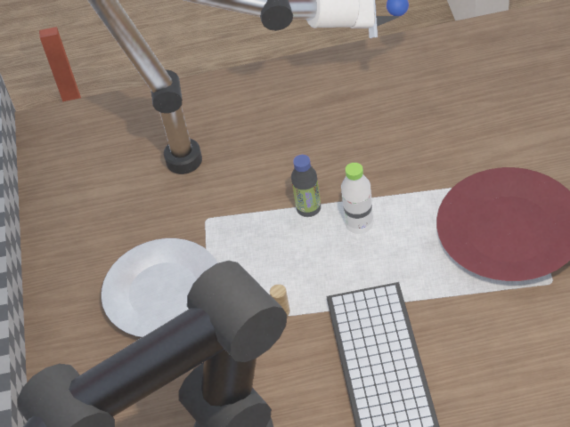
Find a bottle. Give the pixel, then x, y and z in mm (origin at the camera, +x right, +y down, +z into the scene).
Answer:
(357, 200), at (128, -23, 2102)

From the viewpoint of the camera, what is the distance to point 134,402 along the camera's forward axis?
171.1 centimetres

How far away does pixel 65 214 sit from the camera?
228.4 centimetres

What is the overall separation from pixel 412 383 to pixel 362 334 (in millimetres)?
129

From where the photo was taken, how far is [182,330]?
1.680 meters

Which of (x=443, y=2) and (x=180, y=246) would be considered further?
(x=443, y=2)

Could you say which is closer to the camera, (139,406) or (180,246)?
(139,406)

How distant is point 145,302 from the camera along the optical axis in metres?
2.125

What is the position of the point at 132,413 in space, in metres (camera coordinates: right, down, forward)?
(-0.255, 0.333, 1.987)

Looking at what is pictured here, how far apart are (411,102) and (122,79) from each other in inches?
56.21

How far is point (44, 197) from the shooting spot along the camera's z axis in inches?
91.26

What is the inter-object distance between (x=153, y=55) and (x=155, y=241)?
0.342 m

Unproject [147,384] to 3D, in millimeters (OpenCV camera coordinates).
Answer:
(-195, 243, 1691)

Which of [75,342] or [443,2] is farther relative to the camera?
[443,2]

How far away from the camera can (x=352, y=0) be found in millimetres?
2044

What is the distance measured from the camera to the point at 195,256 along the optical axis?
2168 mm

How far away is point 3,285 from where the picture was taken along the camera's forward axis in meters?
2.058

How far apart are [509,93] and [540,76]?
7.8cm
